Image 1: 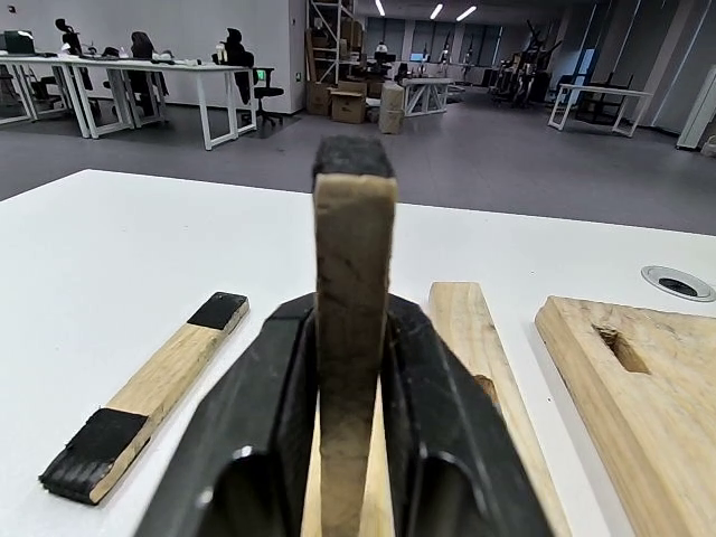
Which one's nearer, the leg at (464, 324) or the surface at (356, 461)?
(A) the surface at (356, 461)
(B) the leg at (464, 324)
A

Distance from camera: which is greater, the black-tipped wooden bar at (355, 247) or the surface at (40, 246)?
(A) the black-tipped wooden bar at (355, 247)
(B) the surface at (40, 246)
B

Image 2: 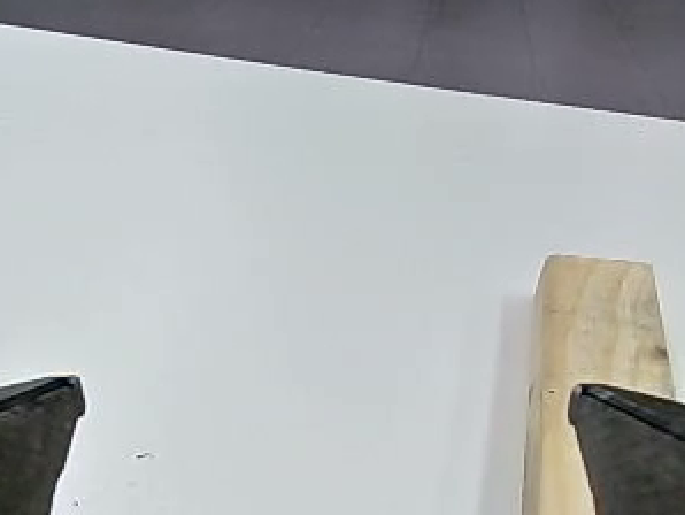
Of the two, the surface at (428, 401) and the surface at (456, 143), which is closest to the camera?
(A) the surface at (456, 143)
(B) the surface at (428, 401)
B

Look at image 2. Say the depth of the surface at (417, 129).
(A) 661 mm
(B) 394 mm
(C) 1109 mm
B

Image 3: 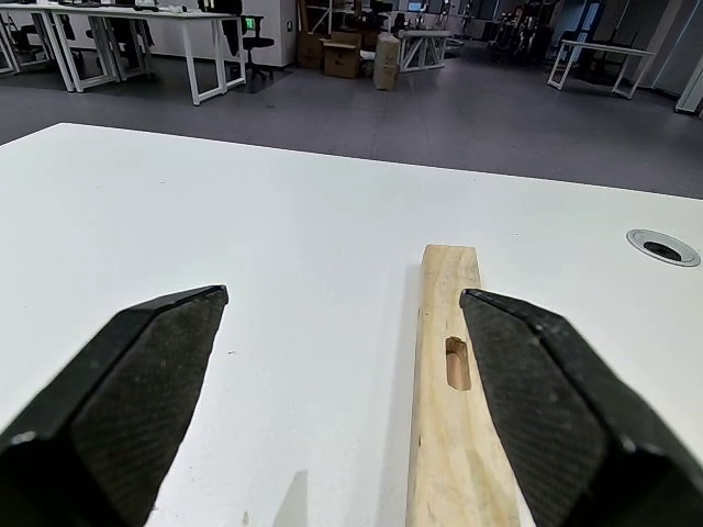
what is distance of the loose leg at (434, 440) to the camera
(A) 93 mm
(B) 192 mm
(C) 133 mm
C

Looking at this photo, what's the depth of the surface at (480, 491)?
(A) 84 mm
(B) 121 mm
B

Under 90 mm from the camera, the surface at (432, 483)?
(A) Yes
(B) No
B

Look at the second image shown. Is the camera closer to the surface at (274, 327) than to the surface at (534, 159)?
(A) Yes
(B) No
A

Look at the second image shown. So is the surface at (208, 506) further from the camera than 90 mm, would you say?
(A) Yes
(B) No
A

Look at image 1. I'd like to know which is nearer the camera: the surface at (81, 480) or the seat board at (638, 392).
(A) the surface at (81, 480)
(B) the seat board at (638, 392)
A

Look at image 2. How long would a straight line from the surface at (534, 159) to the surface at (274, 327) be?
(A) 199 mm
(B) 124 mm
A

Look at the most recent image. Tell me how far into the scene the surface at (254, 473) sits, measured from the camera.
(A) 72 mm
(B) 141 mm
B

